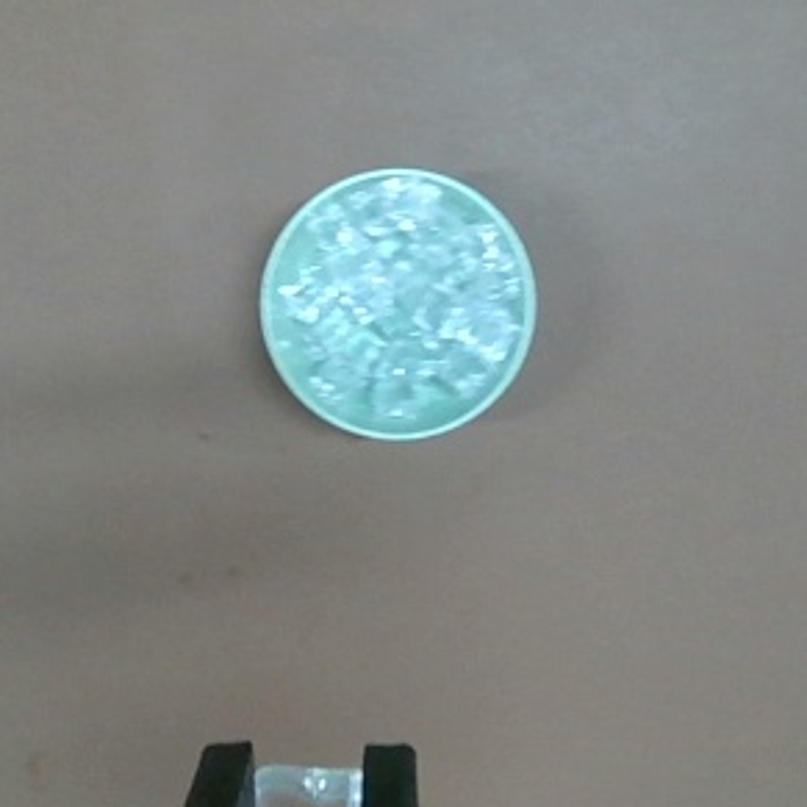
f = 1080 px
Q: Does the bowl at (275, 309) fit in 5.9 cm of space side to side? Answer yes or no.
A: no
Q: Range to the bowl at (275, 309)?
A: 21.3 in
